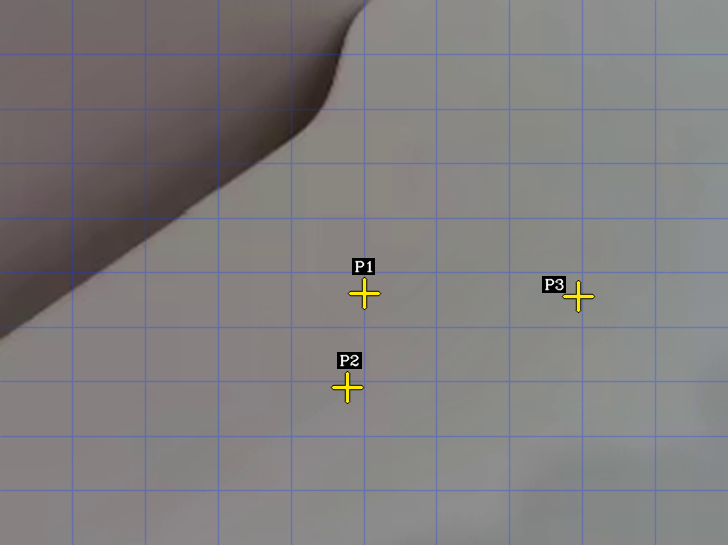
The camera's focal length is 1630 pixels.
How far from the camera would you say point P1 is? 41.6 centimeters, roughly.
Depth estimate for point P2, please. Roughly 39.9 centimeters from the viewpoint.
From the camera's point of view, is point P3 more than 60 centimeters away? Nope
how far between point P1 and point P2 Approximately 2.9 centimeters.
